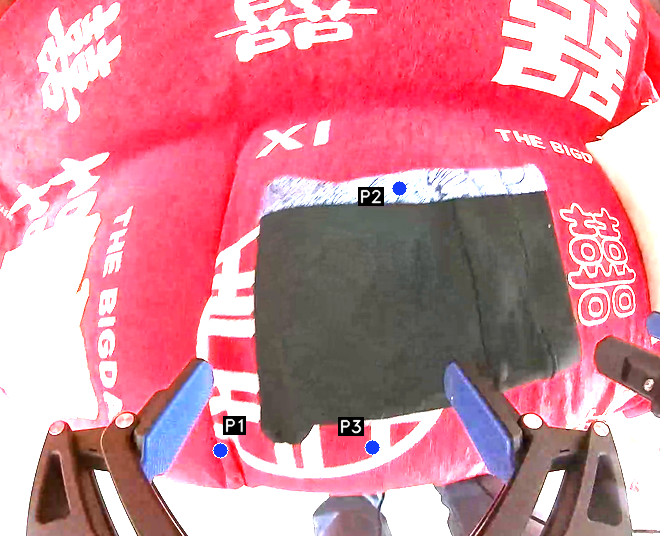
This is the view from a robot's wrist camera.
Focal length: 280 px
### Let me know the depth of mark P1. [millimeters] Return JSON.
{"value_mm": 254}

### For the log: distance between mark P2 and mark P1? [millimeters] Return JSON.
{"value_mm": 332}

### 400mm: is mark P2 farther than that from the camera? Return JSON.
{"value": false}

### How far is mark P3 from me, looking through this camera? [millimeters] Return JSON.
{"value_mm": 233}

